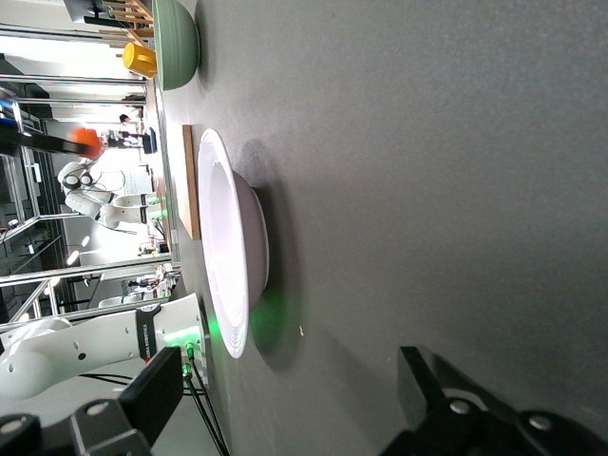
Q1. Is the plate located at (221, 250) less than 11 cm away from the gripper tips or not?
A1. No.

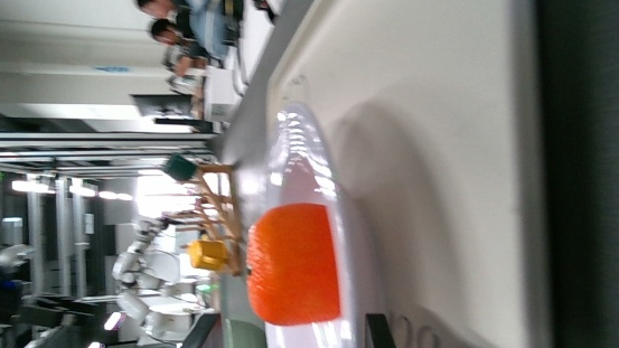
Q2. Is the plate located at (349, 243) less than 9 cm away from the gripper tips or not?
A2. Yes.

